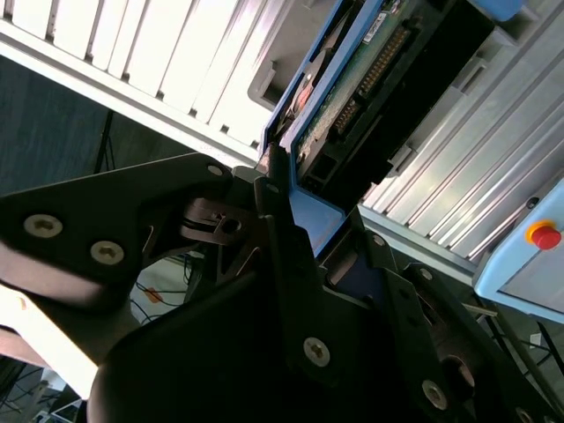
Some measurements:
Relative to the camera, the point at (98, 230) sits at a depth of 2.8 in.
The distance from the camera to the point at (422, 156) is 16.8 in.
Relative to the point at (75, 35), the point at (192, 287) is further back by 35.1 in.
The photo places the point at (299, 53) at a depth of 14.1 in.
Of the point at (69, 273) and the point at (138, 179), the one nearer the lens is the point at (69, 273).
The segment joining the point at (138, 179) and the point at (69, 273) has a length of 1.3 in.
